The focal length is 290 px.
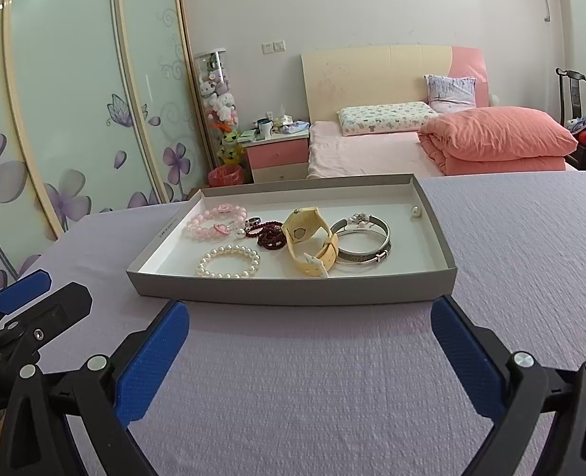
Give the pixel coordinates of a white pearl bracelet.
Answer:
[230, 261]

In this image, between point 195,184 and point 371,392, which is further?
point 195,184

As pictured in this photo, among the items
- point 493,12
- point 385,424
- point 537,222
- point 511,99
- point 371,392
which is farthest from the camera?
point 511,99

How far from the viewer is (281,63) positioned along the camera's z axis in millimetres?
1926

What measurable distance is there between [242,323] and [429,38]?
7.881 ft

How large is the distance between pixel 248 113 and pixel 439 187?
2064mm

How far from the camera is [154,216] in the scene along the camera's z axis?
0.48m

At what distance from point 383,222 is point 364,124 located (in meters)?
1.55

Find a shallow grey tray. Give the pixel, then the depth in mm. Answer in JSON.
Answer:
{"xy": [283, 293], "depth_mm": 245}

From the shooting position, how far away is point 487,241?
0.902 ft

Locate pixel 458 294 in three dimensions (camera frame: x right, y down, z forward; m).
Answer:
(0.146, 0.053, 0.227)

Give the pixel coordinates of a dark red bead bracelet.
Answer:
(270,235)

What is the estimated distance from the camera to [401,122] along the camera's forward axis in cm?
161.6

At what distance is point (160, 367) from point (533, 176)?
57.1 centimetres

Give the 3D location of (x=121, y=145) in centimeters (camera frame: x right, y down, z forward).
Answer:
(-91.2, -46.3, 129.1)

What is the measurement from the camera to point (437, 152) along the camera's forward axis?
1218 mm

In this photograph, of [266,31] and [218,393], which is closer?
[218,393]

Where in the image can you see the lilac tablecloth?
(572, 263)

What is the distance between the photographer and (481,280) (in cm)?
23.2

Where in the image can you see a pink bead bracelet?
(214, 223)

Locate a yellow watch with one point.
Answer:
(311, 246)

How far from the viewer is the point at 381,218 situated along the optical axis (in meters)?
0.35

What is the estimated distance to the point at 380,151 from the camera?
4.678 feet
